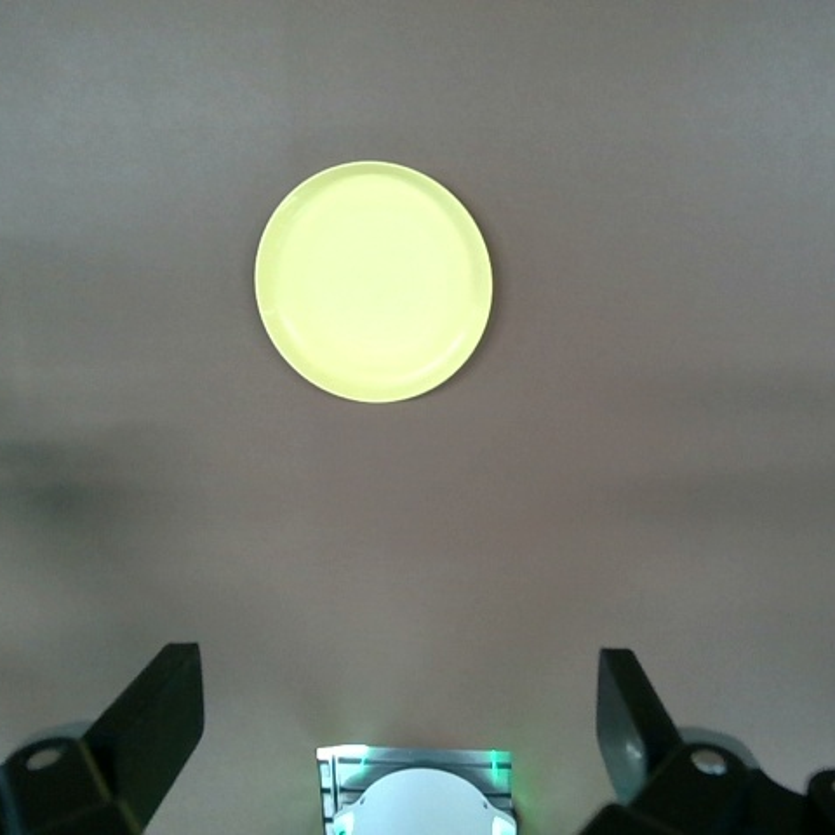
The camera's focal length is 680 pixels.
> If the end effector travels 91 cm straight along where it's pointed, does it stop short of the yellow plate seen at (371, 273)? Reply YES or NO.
NO
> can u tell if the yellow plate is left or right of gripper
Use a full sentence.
With respect to the fingers, the yellow plate is located on the left.
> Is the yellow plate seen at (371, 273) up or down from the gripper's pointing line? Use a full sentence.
In the gripper frame, pointing straight at the yellow plate seen at (371, 273) requires the gripper to move up.
